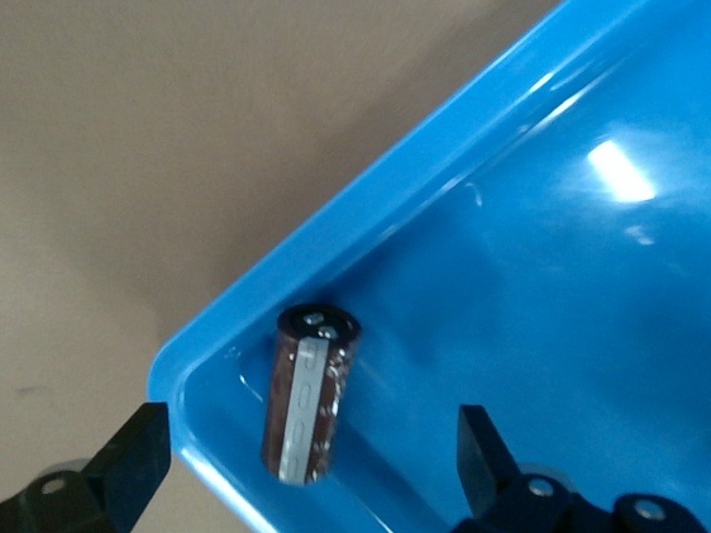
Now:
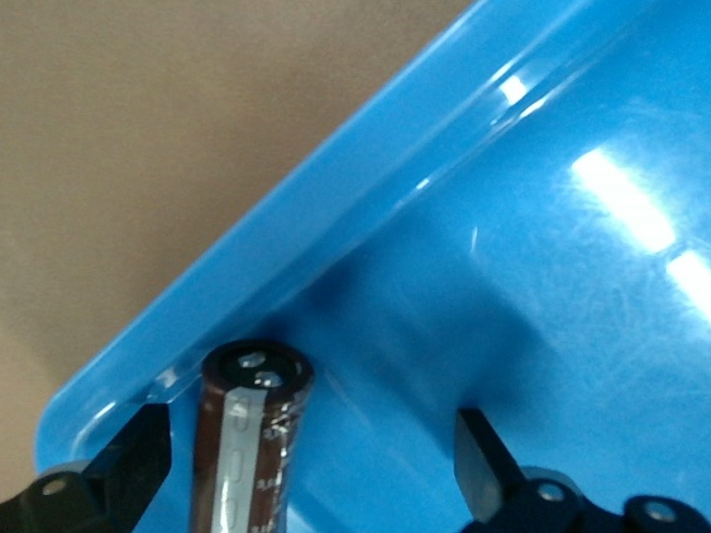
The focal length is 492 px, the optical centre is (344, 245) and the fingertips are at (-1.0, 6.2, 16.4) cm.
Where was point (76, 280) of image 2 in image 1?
[167, 257]
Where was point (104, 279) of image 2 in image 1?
[190, 256]
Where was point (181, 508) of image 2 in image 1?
[255, 434]
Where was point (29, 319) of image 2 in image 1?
[121, 281]
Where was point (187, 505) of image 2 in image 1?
[262, 429]
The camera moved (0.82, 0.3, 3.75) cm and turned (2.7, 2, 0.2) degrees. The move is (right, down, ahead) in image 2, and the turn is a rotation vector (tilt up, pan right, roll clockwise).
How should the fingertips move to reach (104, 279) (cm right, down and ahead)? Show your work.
In image 1: (190, 256)
Lens distortion: small
With the camera's turn undone = (190, 256) rotated by (-2.7, -2, -0.2) degrees = (171, 280)
Disparity in x = 171 - 104 = 67 px
Pixels from centre = 171 - 344 = -173 px
Depth = (focal length * move right - pixels from centre * move ahead) / disparity = (492 * 0.82 - (-173) * 3.75) / 67 = (403.44 - (-648.75)) / 67 = 1052.19 / 67 = 15.7 cm
Right of the camera = (x - centre x) * depth / focal length = (104 - 344) * 15.7 / 492 = -7.7 cm
Down from the camera = (y - centre y) * depth / focal length = (279 - 245) * 15.7 / 492 = 1.1 cm
From the fingertips = (right, down, depth) - fingertips = (-7.7, 1.1, 15.7) - (-1.0, 6.2, 16.4) = (-6.7, -5.1, -0.7) cm
Would the fingertips close on that exact spot? no
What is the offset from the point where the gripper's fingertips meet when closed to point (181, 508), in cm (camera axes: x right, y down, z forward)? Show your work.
In image 1: (255, 434)
Lens distortion: small
With the camera's turn undone = (255, 434) rotated by (-2.7, -2, -0.2) degrees = (236, 463)
Disparity in x = 236 - 181 = 55 px
Pixels from centre = 236 - 344 = -108 px
Depth = (focal length * move right - pixels from centre * move ahead) / disparity = (492 * 0.82 - (-108) * 3.75) / 55 = (403.44 - (-405)) / 55 = 808.44 / 55 = 14.7 cm
Right of the camera = (x - centre x) * depth / focal length = (181 - 344) * 14.7 / 492 = -4.9 cm
Down from the camera = (y - centre y) * depth / focal length = (508 - 245) * 14.7 / 492 = 7.9 cm
From the fingertips = (right, down, depth) - fingertips = (-4.9, 7.9, 14.7) - (-1.0, 6.2, 16.4) = (-3.9, 1.7, -1.7) cm
Would the fingertips close on that exact spot? maybe
